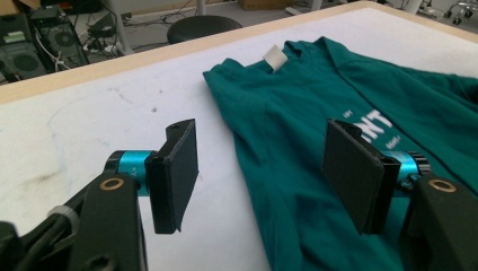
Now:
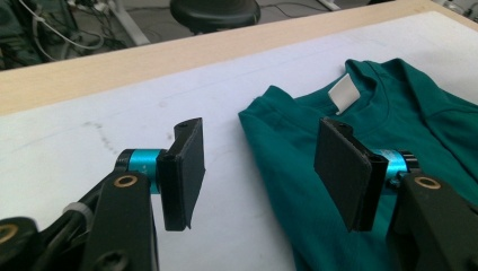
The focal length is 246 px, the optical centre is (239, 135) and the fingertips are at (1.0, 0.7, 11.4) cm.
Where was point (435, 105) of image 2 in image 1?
[343, 60]
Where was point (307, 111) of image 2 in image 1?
[250, 69]
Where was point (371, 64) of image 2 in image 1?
[303, 42]
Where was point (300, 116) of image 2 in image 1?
[245, 73]
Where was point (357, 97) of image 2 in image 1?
[286, 60]
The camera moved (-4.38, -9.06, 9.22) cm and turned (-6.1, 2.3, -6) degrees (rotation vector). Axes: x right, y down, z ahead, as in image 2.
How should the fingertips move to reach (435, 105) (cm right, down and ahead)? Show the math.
Same point in image 1: (343, 60)
Lens distortion: small
Corrected for the turn = (343, 60) rotated by (6.1, -2.3, 6) degrees = (344, 43)
Disparity in x = 344 - 435 = -91 px
Pixels from centre = 344 - 239 = 105 px
Depth = (focal length * move right - pixels from centre * move ahead) / disparity = (246 * (-4.38) - 105 * 9.22) / (-91) = (-1077.48 - 968.1) / (-91) = -2045.58 / (-91) = 22.5 cm
Right of the camera: about 18.2 cm
Down from the camera: about -2.8 cm
From the fingertips = (right, down, depth) - fingertips = (18.2, -2.8, 22.5) - (1.0, 0.7, 11.4) = (17.2, -3.5, 11.1) cm
Between the fingers? no
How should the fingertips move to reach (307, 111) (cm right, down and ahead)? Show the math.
Same point in image 1: (250, 69)
Lens distortion: small
Corrected for the turn = (250, 69) rotated by (6.1, -2.3, 6) degrees = (249, 41)
Disparity in y = 41 - 111 = -70 px
Pixels from centre = 41 - 135 = -94 px
Depth = (focal length * move down - pixels from centre * move ahead) / disparity = (246 * (-9.06) - (-94) * 9.22) / (-70) = (-2228.76 - (-866.68)) / (-70) = -1362.08 / (-70) = 19.5 cm
Right of the camera = (x - centre x) * depth / focal length = (307 - 239) * 19.5 / 246 = 5.4 cm
Down from the camera = (y - centre y) * depth / focal length = (111 - 135) * 19.5 / 246 = -1.9 cm
From the fingertips = (right, down, depth) - fingertips = (5.4, -1.9, 19.5) - (1.0, 0.7, 11.4) = (4.4, -2.6, 8.1) cm
Between the fingers? no
